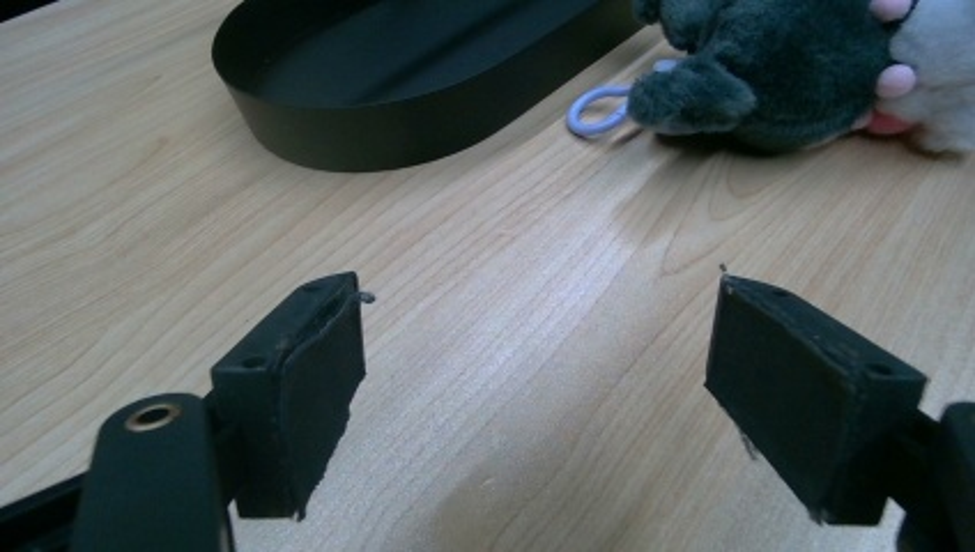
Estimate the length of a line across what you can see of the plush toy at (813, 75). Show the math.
Actual size ≈ 8.3 cm
Opposite edges: (647, 75), (911, 75)
Size in pixels = 911 - 647 = 264 px
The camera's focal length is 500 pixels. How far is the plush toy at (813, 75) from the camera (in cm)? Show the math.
Depth = focal length × actual size / size in pixels = 500 × 8.3 / 264 = 15.7 cm
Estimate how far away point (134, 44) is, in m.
0.300
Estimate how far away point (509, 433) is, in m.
0.135
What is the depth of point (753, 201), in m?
0.176
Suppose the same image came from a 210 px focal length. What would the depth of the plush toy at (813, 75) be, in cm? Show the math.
Depth = focal length × actual size / size in pixels = 210 × 8.3 / 264 = 6.6 cm
